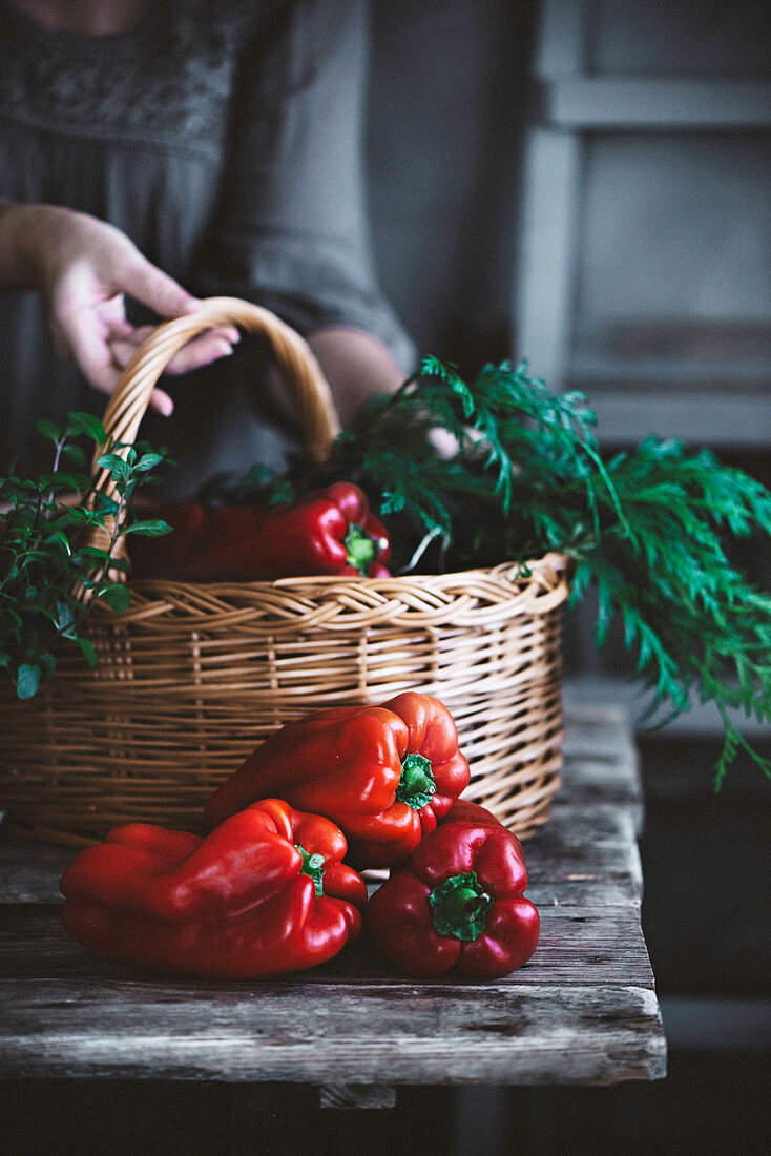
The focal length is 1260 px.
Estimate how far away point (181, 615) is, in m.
0.695
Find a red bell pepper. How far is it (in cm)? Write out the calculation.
Position in the image: (217, 896)
Endpoints: (65, 903), (366, 889)
Apparent size = √((366 - 65)² + (903 - 889)²) = 301 px
Real size ≈ 14.5 cm
Distance = focal length · real size / apparent size = 1260 · 14.5 / 301 = 60.7 cm
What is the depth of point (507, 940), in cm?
60.9
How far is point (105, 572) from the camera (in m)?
0.677
